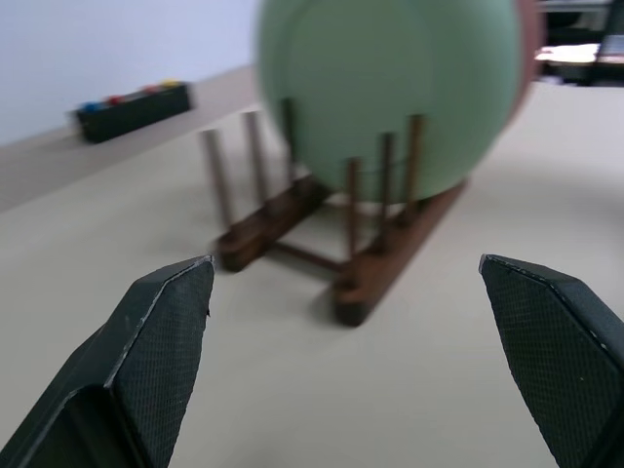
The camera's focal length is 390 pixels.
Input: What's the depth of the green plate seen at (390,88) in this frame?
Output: Approx. 234 mm.
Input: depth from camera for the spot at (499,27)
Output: Approx. 196 mm.
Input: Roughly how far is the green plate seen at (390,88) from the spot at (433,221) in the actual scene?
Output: Approx. 110 mm.
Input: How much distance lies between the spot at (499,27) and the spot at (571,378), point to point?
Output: Approx. 192 mm.
